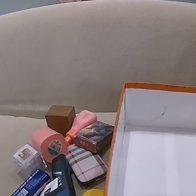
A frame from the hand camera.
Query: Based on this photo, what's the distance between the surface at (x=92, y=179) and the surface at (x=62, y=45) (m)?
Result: It's about 0.365 meters.
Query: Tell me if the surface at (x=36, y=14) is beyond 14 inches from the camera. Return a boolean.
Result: true
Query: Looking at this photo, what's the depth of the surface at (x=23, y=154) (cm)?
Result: The surface at (x=23, y=154) sits about 48.0 centimeters away.
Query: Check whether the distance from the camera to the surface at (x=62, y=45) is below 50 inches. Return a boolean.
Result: true
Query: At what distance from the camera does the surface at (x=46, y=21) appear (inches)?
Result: 23.8 inches, roughly.
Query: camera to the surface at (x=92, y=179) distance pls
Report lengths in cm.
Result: The surface at (x=92, y=179) sits about 42.9 centimeters away.
